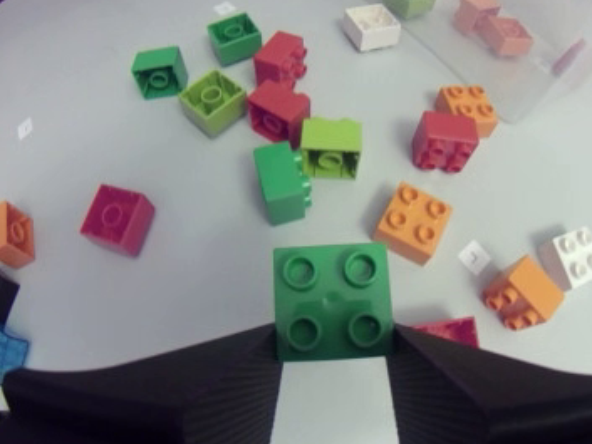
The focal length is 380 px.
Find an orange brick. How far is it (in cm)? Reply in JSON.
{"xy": [410, 232], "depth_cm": 18.9}
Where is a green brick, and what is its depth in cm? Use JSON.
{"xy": [331, 277], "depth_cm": 9.7}
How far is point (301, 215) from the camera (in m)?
0.203
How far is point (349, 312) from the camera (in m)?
0.094
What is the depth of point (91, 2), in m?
0.288
